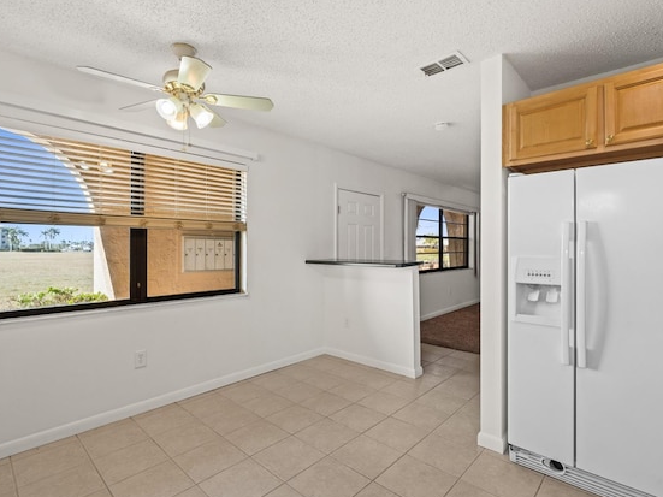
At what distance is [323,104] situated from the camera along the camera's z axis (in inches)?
117

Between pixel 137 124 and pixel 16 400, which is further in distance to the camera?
pixel 137 124

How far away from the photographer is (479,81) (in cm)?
254

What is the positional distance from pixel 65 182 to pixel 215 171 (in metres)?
1.14

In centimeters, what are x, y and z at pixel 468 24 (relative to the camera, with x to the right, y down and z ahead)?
(72, -118, 190)

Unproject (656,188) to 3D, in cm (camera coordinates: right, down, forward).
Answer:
(152, -28, 169)

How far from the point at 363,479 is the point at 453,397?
133cm

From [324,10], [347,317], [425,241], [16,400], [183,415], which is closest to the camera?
[324,10]

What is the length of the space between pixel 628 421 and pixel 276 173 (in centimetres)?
323

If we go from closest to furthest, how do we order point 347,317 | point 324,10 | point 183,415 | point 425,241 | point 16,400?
point 324,10, point 16,400, point 183,415, point 347,317, point 425,241

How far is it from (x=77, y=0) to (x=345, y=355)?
140 inches

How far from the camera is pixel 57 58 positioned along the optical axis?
2.25 m

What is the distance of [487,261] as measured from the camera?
2.27m

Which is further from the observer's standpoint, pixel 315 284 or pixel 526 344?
pixel 315 284

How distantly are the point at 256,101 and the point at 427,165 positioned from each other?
3616 millimetres

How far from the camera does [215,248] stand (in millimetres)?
3342

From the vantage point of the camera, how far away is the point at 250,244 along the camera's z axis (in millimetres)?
3462

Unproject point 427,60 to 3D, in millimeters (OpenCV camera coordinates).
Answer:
(607, -1185, 2277)

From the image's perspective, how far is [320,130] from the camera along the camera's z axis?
365 centimetres

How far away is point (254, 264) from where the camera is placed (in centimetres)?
349

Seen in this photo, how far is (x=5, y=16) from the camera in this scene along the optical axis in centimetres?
184

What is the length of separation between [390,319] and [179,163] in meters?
2.43
